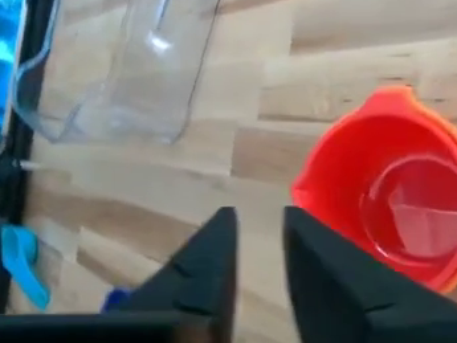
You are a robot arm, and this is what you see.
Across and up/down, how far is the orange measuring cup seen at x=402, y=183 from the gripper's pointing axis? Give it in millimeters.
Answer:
right by 82 mm, then down by 39 mm
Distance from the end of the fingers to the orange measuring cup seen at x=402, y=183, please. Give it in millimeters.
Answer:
141 mm
